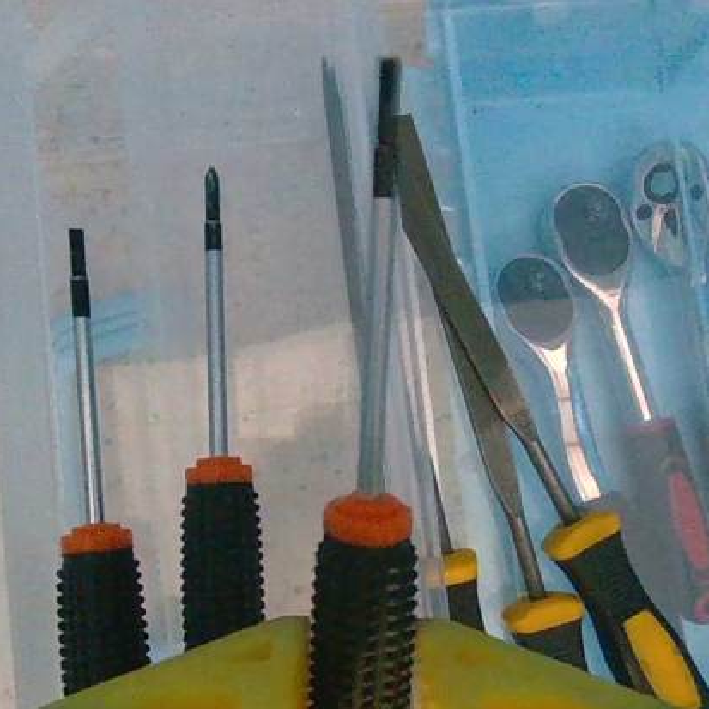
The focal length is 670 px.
**Question:** Is the black-and-orange grip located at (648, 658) closer to the image's left edge than to its right edge?
**Answer:** no

**Question:** Which side of the frame should the arm head for if it wants to avoid the black-and-orange grip: left or right?
**Answer:** left

